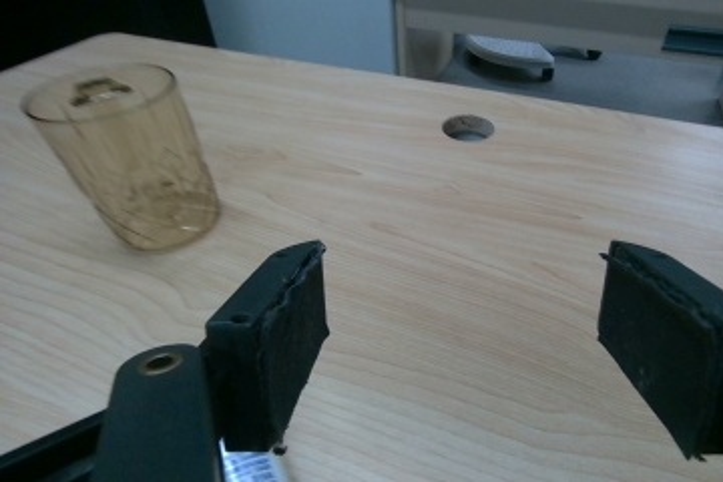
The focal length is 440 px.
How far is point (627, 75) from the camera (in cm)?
176.8
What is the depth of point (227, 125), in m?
0.41
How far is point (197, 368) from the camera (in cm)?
6.4
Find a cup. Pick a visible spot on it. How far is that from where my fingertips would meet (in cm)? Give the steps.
Where the fingertips would meet: at (459, 274), depth ≈ 11.2 cm
Cup: at (107, 115), depth ≈ 22.8 cm
Forward = object depth - fingertip depth = 22.8 - 11.2 = 11.6 cm
Right of the fingertips ≈ -17.6 cm
Down from the fingertips ≈ -7.5 cm
Straight-line distance = √(forward² + right² + down²) = √(11.6² + (-17.6)² + (-7.5)²) = 22.4 cm
